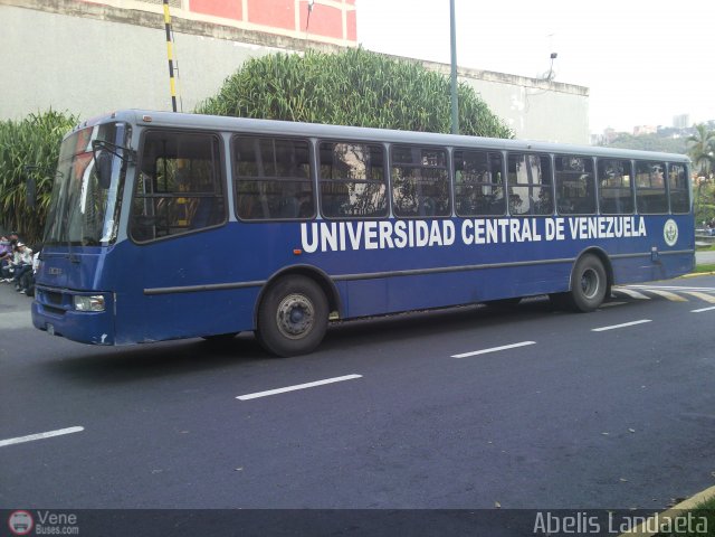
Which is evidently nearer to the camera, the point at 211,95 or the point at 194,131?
the point at 194,131

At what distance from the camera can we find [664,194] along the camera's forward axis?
43.2 ft

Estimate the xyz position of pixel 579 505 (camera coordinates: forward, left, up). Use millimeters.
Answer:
(3912, -1309, -1395)

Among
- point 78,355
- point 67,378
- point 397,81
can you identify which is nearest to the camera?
point 67,378

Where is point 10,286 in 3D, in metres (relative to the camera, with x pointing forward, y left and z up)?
(17.33, 9.07, -0.48)

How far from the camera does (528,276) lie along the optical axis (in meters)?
10.8

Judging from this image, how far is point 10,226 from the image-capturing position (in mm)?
18734

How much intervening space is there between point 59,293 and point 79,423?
2.30 m

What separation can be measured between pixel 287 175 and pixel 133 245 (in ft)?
6.89

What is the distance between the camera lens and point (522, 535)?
3.56 m

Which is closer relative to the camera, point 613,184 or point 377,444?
point 377,444

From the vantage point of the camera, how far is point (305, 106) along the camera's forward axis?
21344 mm

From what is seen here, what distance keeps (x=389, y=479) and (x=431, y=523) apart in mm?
642

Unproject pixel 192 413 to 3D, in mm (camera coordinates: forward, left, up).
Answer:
(5836, 1451, -1274)

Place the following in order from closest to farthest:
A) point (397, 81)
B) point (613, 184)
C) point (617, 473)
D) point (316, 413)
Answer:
point (617, 473)
point (316, 413)
point (613, 184)
point (397, 81)

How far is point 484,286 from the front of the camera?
10.1m

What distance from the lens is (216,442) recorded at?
503 centimetres

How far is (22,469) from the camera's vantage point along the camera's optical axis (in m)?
4.49

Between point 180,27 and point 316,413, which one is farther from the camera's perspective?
point 180,27

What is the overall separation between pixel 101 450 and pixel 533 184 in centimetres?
821

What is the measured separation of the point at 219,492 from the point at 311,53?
21.4 m

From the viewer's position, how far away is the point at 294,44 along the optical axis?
28.6m

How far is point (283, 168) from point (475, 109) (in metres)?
19.5
